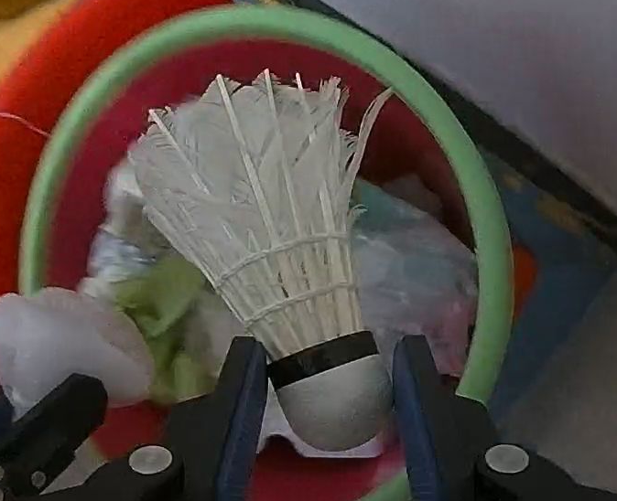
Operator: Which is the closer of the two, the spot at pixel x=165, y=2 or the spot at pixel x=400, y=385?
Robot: The spot at pixel x=400, y=385
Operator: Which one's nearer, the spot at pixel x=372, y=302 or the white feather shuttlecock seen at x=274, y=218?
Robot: The white feather shuttlecock seen at x=274, y=218
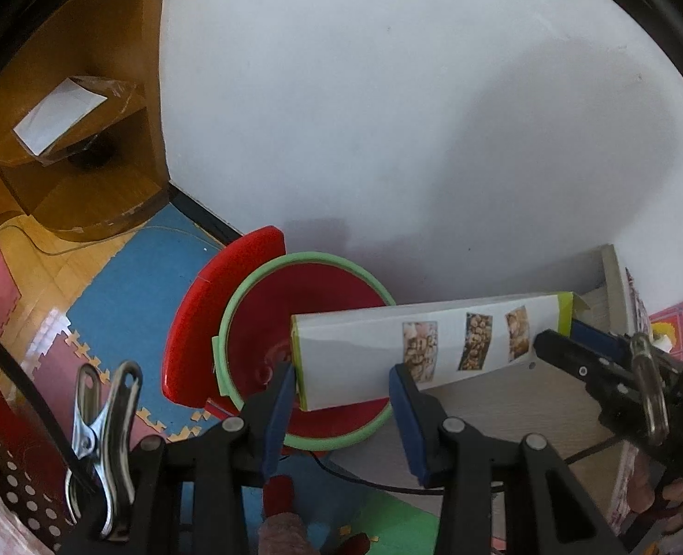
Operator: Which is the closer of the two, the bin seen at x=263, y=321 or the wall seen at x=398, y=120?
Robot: The wall
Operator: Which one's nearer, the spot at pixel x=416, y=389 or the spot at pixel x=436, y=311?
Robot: The spot at pixel x=416, y=389
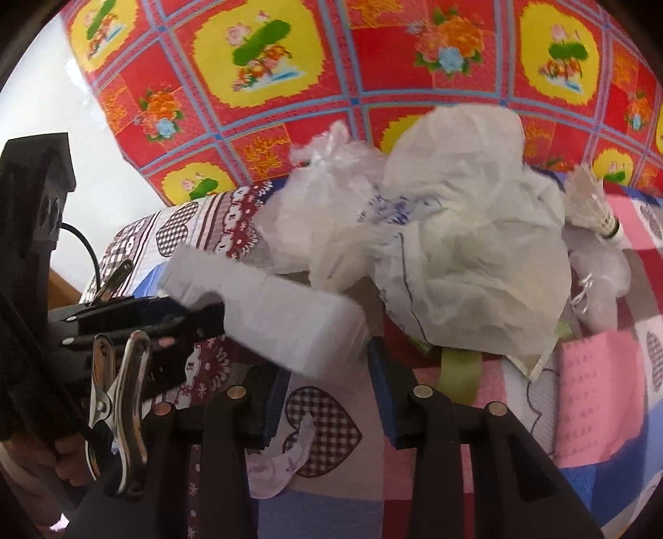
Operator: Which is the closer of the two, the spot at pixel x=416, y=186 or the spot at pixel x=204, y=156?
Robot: The spot at pixel x=416, y=186
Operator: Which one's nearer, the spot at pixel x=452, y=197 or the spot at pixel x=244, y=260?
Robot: The spot at pixel x=452, y=197
